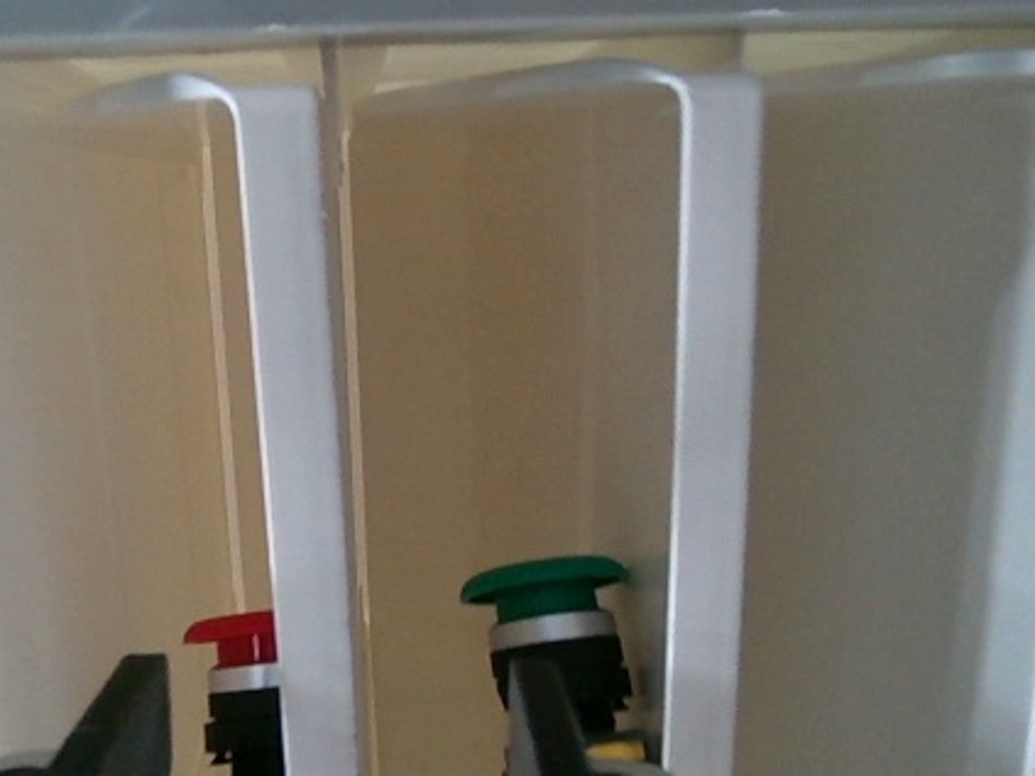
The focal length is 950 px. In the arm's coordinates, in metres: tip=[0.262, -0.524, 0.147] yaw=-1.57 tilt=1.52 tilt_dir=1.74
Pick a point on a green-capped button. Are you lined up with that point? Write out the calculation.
Green-capped button: pixel (541, 586)
Spot straight below the gripper: (686, 718)
Error right in the picture ≈ -0.044 m
Error up in the picture ≈ 0.005 m
Picture right, in the arm's axes = (cos(yaw), sin(yaw)) = (cos(-1.57), sin(-1.57)) = (0.001, -1.000)
Picture up, in the arm's axes = (-sin(yaw), cos(yaw)) = (1.000, 0.001)
Move = error right × picture right + error up × picture up = -0.044 × (0.001, -1.000) + 0.005 × (1.000, 0.001) = (0.005, 0.044) m
Target = tip + move = (0.262, -0.524) + (0.005, 0.044) = (0.267, -0.480) m
Distance to move = √(0.005² + 0.044²) = 0.044 m
Lined up (within 0.02 m)? 0.044 ≥ 0.02, so no
